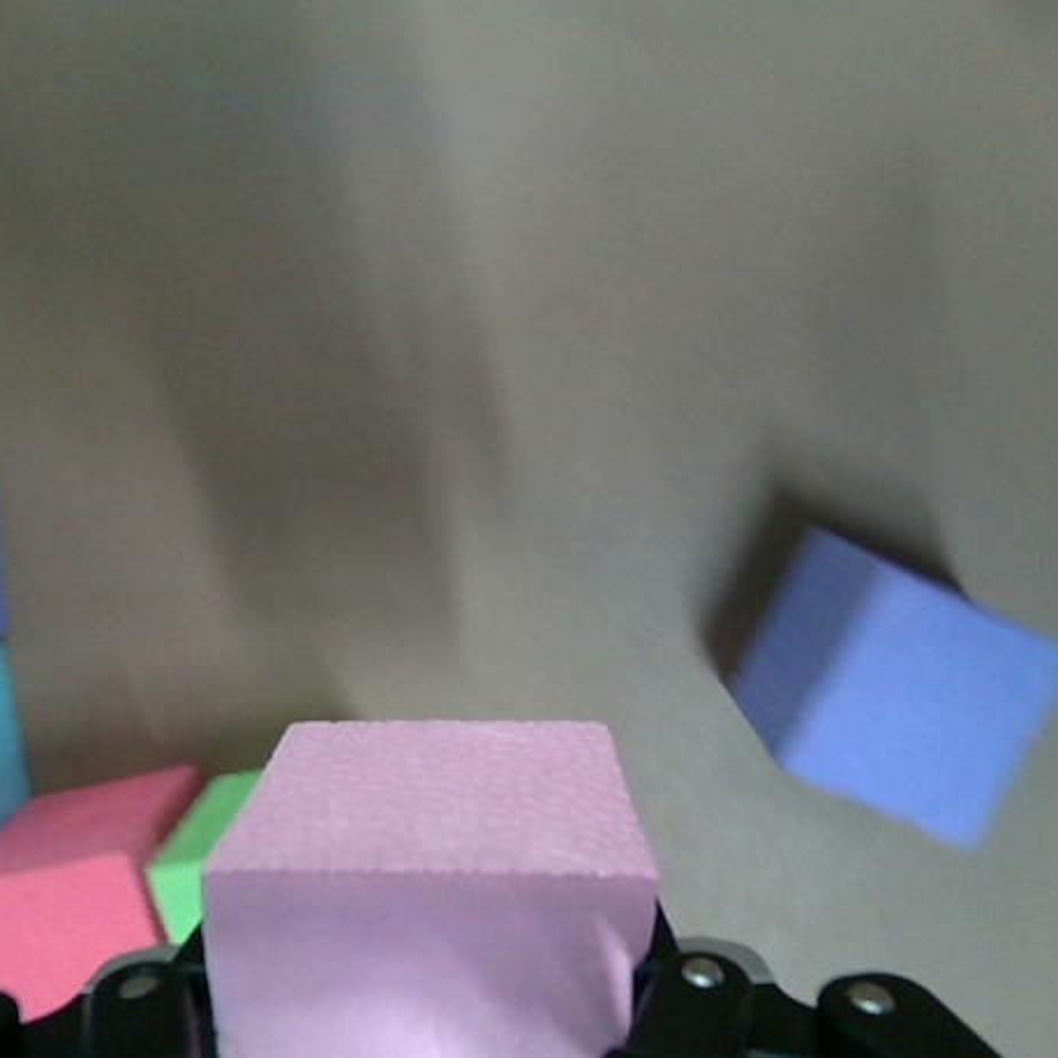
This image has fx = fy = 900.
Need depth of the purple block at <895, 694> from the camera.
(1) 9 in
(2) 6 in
(1) 9 in
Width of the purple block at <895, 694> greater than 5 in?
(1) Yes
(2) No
(2) No
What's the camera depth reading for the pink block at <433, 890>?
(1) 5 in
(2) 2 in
(1) 5 in
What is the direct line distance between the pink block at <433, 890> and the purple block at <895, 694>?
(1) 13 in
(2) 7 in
(2) 7 in
